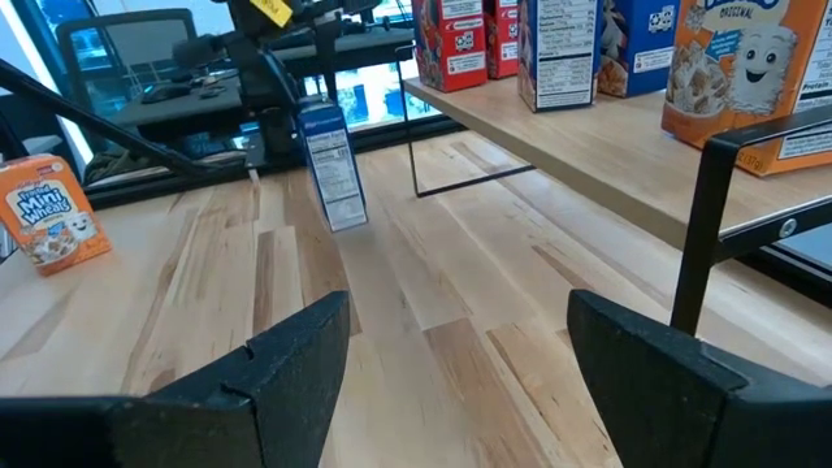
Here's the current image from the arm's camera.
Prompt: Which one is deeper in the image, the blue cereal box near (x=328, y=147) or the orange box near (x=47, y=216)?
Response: orange box

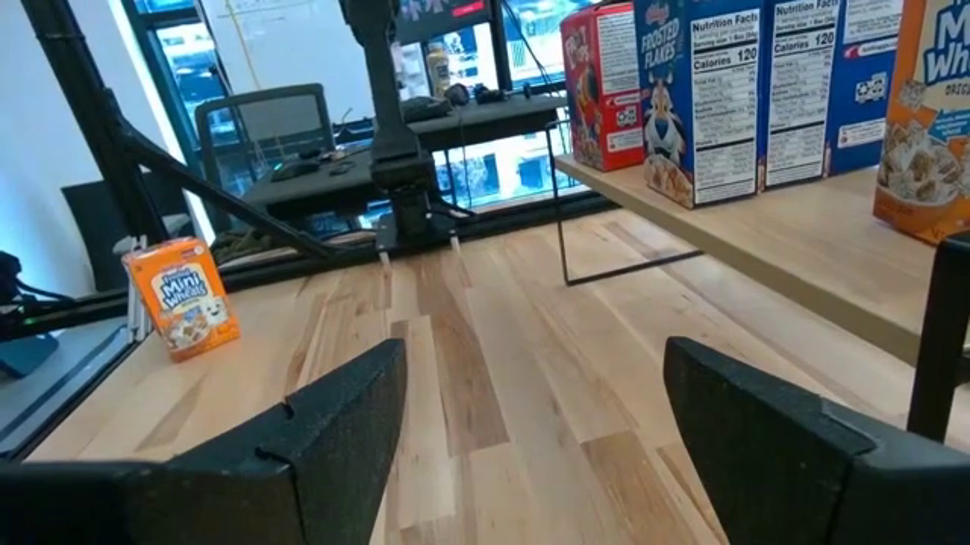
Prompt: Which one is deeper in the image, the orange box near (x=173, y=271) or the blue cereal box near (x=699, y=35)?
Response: orange box

